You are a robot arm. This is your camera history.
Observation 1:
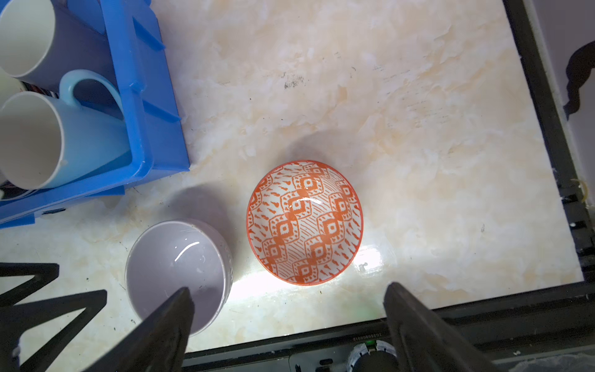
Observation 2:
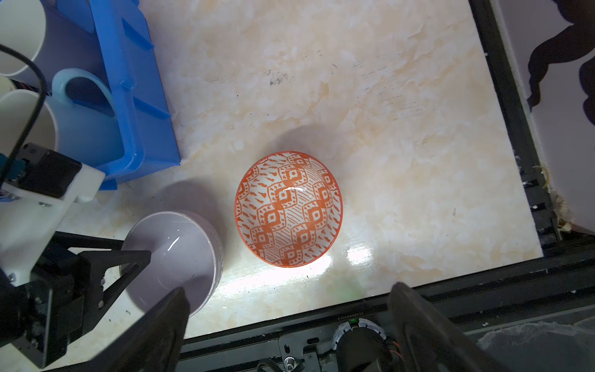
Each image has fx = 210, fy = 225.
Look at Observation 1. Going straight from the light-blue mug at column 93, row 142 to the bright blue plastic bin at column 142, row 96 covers 2.5 in.
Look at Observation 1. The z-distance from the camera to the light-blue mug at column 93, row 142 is 8.1 in.
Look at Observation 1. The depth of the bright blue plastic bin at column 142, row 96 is 8.3 in.
